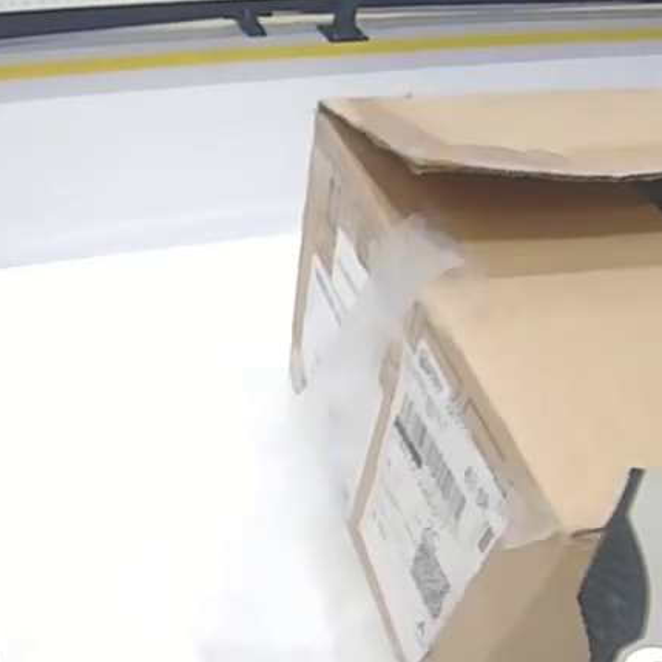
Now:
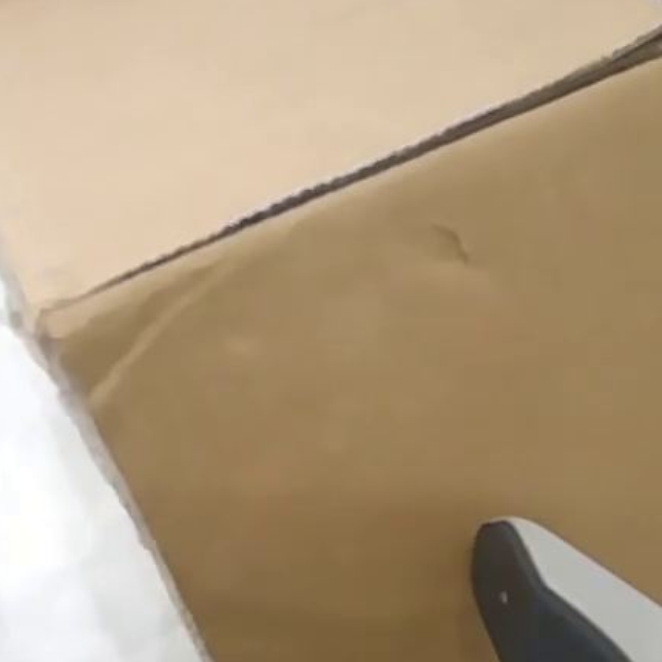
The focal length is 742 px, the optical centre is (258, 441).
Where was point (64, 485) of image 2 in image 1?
[327, 565]
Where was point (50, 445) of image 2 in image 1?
[321, 533]
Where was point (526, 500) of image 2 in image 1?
out of view
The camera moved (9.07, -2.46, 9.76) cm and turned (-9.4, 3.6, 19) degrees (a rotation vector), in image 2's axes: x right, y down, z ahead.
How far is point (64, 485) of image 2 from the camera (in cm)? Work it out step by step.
In image 1: (327, 565)
Lens distortion: small
Without the rotation = (327, 565) rotated by (9.4, -3.6, -19) degrees = (297, 423)
Disparity in x = 297 - 64 = 233 px
Pixels from centre = 297 - 258 = 39 px
Depth = (focal length · move right - pixels from centre · move ahead) / disparity = (742 · 9.07 - 39 · 9.76) / 233 = (6729.94 - 380.64) / 233 = 6349.3 / 233 = 27.3 cm
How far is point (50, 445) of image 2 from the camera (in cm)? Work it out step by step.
In image 1: (321, 533)
Lens distortion: small
Without the rotation = (321, 533) rotated by (9.4, -3.6, -19) degrees = (281, 395)
Disparity in x = 281 - 50 = 231 px
Pixels from centre = 281 - 258 = 23 px
Depth = (focal length · move right - pixels from centre · move ahead) / disparity = (742 · 9.07 - 23 · 9.76) / 231 = (6729.94 - 224.48) / 231 = 6505.46 / 231 = 28.2 cm
